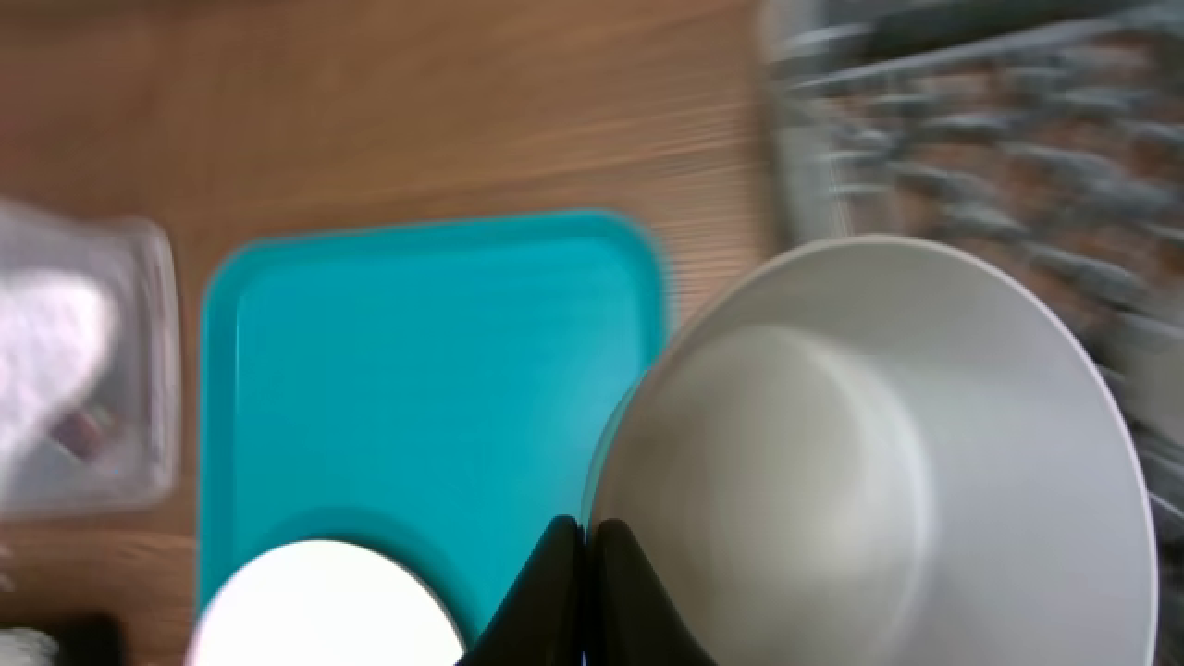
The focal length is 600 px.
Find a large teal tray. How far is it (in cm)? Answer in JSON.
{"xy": [430, 352], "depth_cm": 37.1}
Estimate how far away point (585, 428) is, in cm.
34.7
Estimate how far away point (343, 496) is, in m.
0.376
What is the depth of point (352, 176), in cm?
39.5
